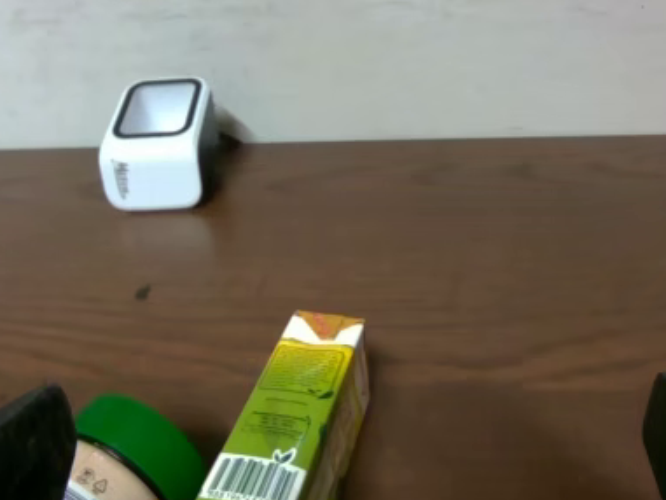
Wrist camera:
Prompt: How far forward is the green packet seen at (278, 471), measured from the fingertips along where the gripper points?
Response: 0.079 meters

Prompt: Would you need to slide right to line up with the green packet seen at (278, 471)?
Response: no

